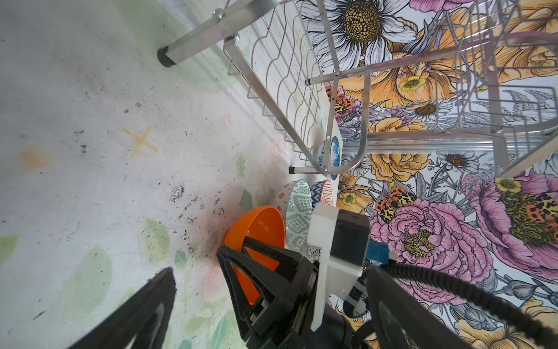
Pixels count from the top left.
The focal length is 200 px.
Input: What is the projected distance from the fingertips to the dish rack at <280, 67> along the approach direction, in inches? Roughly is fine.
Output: 15 inches
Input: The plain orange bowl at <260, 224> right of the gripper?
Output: no
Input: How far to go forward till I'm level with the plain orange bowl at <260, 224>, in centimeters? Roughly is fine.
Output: 17 centimeters
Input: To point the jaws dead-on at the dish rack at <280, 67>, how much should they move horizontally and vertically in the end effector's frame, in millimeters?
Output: right by 21 millimeters, up by 80 millimeters
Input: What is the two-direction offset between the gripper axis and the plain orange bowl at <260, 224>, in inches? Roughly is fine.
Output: left by 1 inch / down by 5 inches
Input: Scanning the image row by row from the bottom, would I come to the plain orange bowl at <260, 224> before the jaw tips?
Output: no
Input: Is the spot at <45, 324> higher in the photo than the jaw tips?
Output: no
